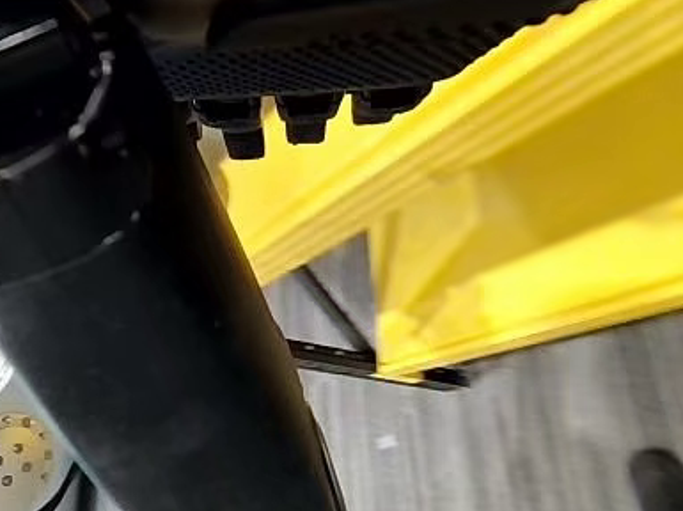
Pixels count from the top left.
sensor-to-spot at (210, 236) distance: 0.063 m
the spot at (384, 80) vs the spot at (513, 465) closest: The spot at (384, 80)
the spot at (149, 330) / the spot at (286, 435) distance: 0.026 m
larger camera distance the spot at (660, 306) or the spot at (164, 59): The spot at (660, 306)
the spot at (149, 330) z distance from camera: 0.058 m
